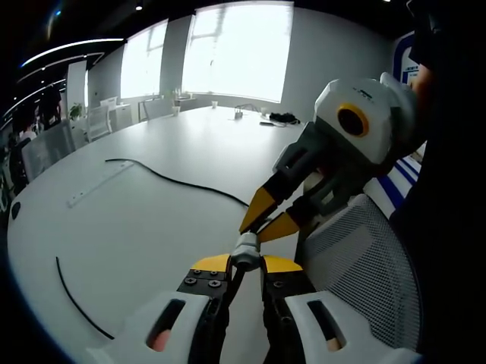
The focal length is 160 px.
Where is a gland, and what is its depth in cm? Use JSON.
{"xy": [244, 247], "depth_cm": 11.4}
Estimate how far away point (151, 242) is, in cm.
25.6
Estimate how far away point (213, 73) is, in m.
2.324
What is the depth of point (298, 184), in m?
0.153
